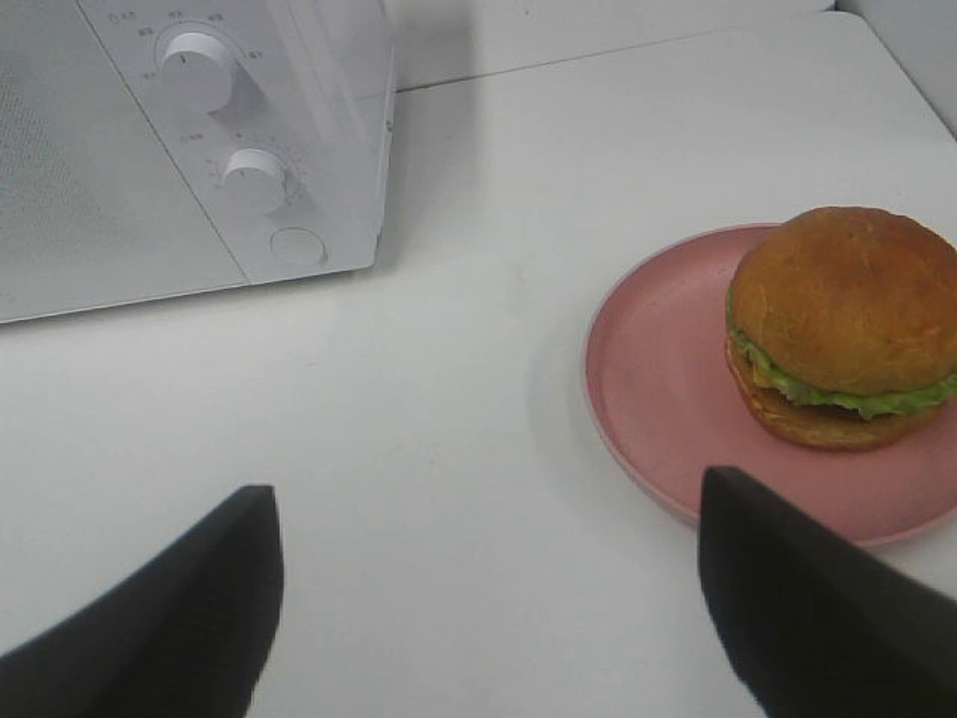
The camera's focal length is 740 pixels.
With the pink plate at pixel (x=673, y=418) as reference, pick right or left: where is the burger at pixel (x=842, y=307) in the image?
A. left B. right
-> B
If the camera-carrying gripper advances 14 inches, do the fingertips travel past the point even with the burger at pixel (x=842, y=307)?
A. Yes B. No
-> A
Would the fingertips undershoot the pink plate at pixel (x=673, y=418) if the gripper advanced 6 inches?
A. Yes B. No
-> A
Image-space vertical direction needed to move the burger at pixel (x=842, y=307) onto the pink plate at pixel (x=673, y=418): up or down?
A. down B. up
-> A
